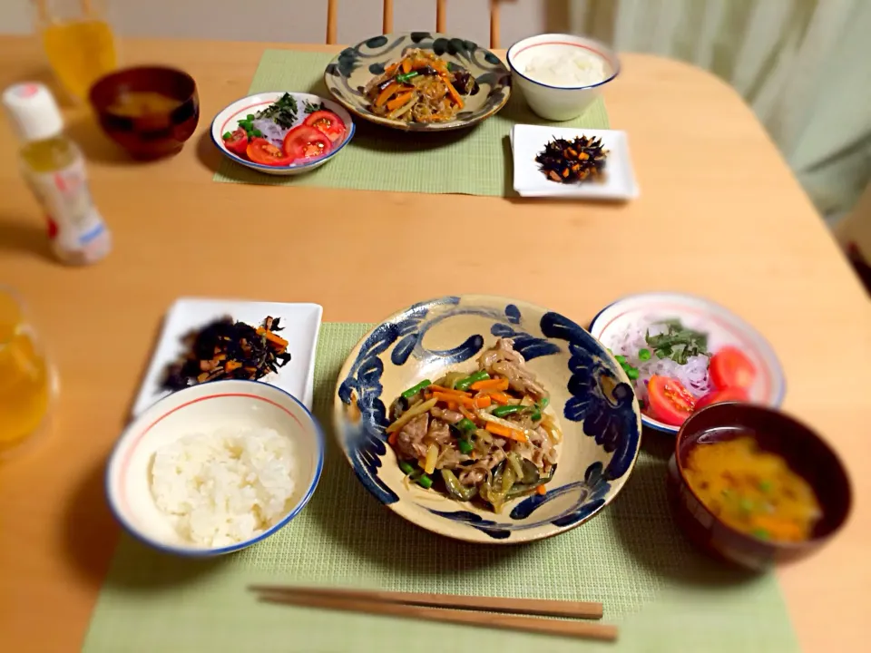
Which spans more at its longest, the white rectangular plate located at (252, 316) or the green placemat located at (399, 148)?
the green placemat
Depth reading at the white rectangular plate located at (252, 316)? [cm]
66.9 cm
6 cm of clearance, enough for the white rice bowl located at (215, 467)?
nope
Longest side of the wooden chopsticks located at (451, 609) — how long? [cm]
21.9 cm
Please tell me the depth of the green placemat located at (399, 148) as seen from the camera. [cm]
85.8 cm
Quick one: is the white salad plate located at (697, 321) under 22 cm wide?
yep
